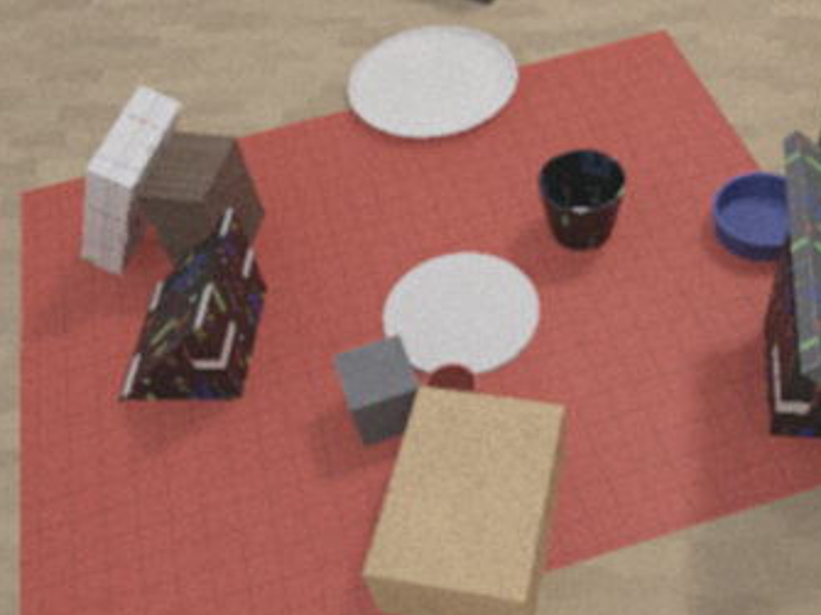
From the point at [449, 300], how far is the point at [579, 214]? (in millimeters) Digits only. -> 103
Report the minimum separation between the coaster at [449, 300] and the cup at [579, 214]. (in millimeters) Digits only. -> 37
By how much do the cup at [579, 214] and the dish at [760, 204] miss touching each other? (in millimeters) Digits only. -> 62
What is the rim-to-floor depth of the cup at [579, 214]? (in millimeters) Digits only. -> 45
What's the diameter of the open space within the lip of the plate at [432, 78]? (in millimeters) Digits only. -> 132
